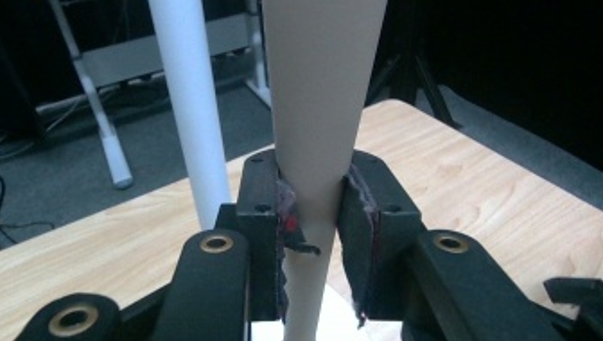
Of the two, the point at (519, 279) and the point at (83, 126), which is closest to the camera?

Between the point at (519, 279) and the point at (83, 126), the lens is nearest to the point at (519, 279).

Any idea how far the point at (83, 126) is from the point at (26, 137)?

The direct distance between the point at (83, 126) and the point at (26, 137) works out to 0.234m.

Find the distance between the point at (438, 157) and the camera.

In this image, the depth of the point at (438, 157) is roughly 0.543m.

